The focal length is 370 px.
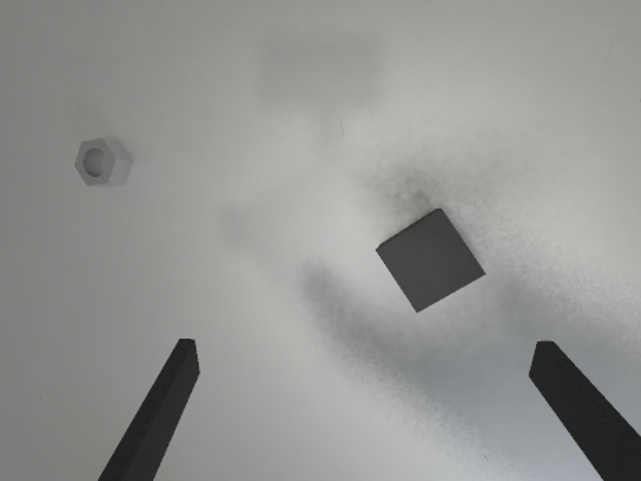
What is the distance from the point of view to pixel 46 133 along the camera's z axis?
234mm

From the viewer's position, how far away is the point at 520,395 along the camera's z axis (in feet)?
0.600

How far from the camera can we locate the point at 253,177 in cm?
20.5

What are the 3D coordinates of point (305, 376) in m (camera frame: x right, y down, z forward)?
(-0.008, 0.075, 0.207)

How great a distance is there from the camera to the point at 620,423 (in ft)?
0.236

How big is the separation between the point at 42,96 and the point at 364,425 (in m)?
0.278

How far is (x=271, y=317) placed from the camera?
8.22 inches

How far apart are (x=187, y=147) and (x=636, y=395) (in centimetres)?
25.4

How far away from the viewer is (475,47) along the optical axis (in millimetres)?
176

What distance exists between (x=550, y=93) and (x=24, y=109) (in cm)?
30.3

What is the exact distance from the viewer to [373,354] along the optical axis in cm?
19.7

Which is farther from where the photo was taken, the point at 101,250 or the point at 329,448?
the point at 101,250

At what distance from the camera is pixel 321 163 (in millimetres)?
196

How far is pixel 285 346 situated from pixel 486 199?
0.129m

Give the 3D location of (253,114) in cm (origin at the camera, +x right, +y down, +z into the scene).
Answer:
(-3.7, -6.9, 20.2)

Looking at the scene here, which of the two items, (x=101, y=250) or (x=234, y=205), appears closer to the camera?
(x=234, y=205)

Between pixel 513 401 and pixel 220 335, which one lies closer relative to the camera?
pixel 513 401
